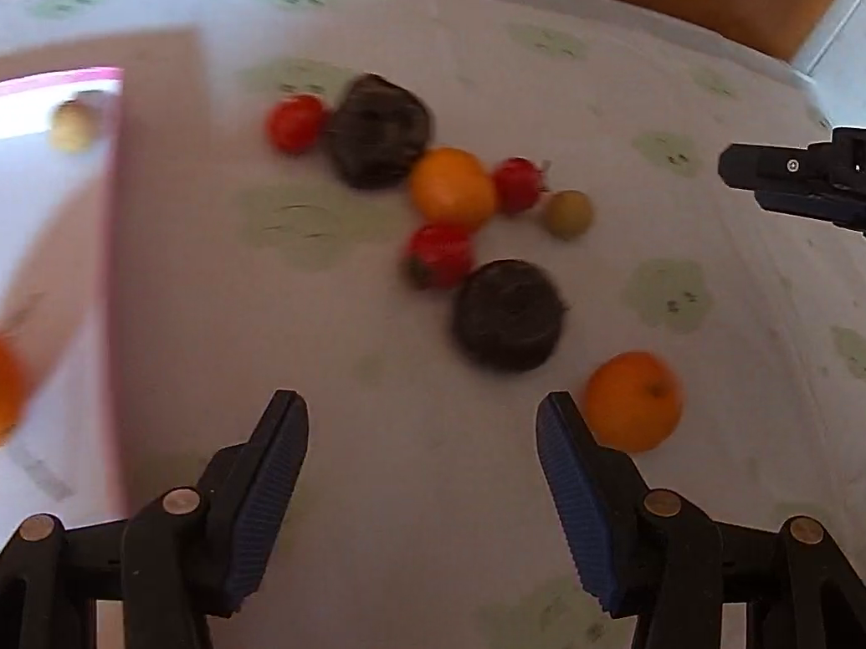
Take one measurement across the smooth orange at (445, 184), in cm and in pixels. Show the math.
Physical size ≈ 3.8 cm
Endpoints: (409, 177), (497, 196)
Size in pixels = √((497 - 409)² + (196 - 177)²) = 90 px
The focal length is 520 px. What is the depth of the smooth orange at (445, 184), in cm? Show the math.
Distance = focal length × physical size / size in pixels = 520 × 3.8 / 90 = 22.0 cm
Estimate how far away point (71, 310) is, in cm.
15.8
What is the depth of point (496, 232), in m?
0.233
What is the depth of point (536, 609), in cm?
14.4
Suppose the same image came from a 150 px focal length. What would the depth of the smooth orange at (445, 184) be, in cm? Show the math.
Distance = focal length × physical size / size in pixels = 150 × 3.8 / 90 = 6.3 cm
